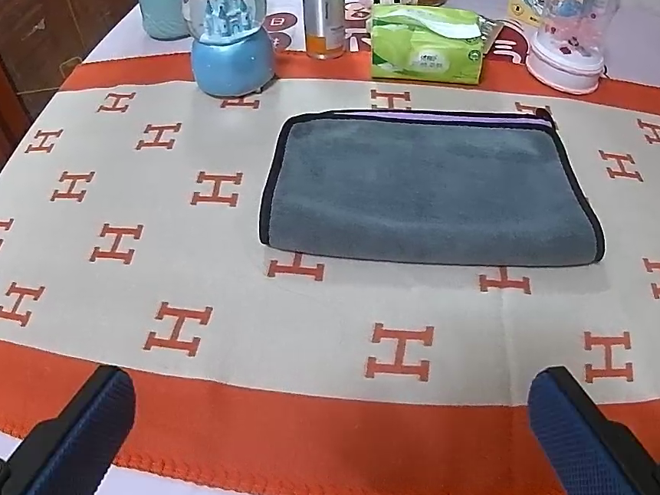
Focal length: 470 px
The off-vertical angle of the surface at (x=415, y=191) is 88°.
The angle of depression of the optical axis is 54°.
